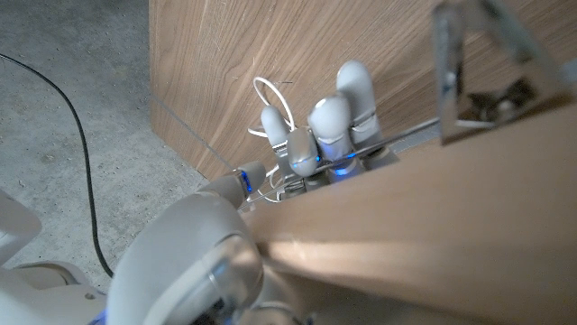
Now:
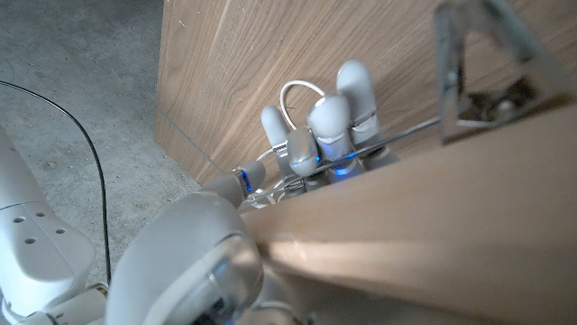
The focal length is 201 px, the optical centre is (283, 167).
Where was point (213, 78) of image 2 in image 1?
[205, 56]
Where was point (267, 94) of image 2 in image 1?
[262, 69]
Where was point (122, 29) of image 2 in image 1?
[112, 16]
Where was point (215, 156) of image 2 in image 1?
[213, 142]
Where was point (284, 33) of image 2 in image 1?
out of view
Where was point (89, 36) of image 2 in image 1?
[79, 25]
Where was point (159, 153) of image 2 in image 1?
[157, 143]
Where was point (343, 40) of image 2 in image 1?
out of view
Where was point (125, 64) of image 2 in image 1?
[118, 53]
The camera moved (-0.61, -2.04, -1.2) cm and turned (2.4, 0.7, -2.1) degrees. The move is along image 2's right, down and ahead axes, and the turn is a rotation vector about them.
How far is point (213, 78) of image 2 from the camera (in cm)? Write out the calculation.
Same point in image 1: (205, 56)
Lens distortion: small, but non-square pixels can throw off triangulation
Depth ~ 41.3 cm
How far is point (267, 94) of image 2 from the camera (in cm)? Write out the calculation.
Same point in image 1: (262, 69)
Lens distortion: small, but non-square pixels can throw off triangulation
Depth ~ 36.9 cm
